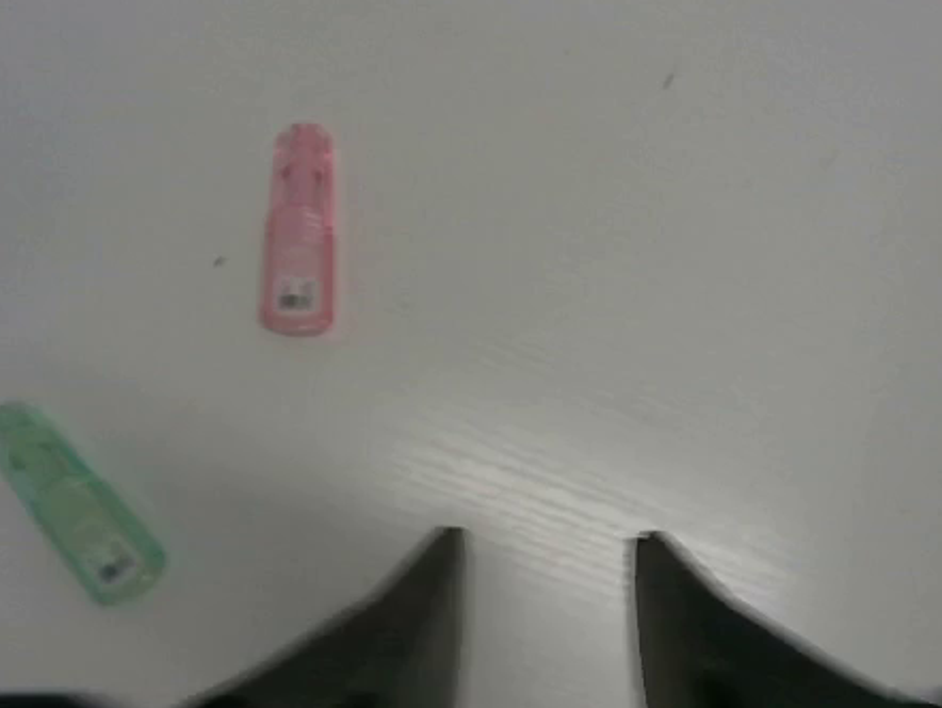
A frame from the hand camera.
From the viewpoint of this photo, the translucent pink stubby stick is 0.32 m away.
